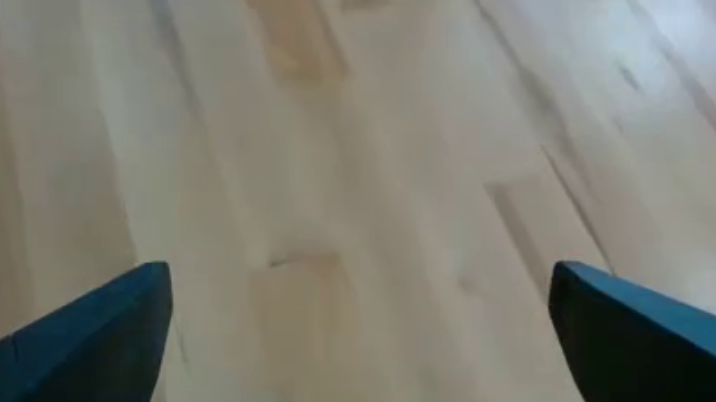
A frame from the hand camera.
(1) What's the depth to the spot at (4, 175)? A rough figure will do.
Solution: Roughly 256 mm
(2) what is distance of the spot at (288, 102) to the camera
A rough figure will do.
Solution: Roughly 308 mm
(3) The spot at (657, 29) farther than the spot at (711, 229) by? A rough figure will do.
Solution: Roughly 68 mm
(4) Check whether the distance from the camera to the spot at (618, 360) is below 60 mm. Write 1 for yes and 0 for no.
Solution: 0
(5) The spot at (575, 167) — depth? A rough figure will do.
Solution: Roughly 329 mm
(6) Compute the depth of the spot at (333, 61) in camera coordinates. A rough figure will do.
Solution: Roughly 327 mm
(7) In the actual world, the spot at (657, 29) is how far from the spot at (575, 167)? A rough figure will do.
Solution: Roughly 140 mm
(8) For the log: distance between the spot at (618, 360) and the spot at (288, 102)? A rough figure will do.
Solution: Roughly 242 mm
